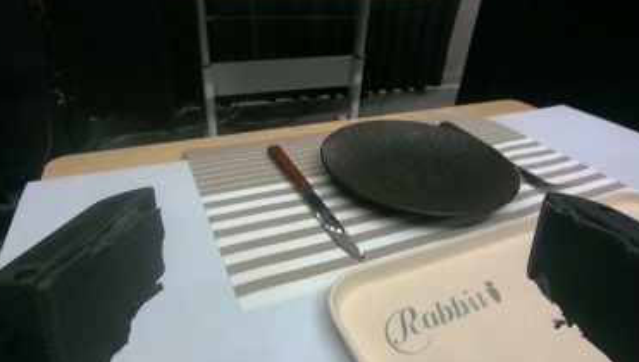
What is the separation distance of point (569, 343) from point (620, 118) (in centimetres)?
106.8

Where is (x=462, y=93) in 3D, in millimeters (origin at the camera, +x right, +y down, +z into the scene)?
(623, -379, 1655)

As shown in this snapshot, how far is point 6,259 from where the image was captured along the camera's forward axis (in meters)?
0.28

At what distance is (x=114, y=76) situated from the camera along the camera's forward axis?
162.6 cm

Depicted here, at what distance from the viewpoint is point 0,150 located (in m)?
1.12

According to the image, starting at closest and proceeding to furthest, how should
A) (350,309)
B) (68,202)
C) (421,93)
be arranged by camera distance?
(350,309) < (68,202) < (421,93)

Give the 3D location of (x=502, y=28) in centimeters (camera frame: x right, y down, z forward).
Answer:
(67.9, -56.7, 141.6)

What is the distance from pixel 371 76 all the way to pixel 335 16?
598 millimetres

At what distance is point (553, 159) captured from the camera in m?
0.48

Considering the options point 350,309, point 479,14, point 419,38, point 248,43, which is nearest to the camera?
point 350,309

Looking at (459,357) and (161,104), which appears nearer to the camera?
(459,357)

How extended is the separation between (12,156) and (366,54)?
1.92m

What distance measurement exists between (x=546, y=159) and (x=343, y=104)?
1971 mm

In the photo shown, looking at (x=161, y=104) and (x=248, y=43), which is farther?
(x=248, y=43)

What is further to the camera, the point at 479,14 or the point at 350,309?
the point at 479,14

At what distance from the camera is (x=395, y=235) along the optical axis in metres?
0.33

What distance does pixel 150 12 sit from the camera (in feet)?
4.65

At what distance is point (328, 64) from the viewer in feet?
6.11

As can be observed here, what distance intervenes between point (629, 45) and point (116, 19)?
1.72 metres

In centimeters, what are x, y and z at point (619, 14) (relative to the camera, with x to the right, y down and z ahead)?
(80.6, -44.7, 103.3)

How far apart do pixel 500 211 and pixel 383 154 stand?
139 millimetres

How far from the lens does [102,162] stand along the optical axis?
444mm

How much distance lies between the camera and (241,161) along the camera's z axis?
43.1 cm
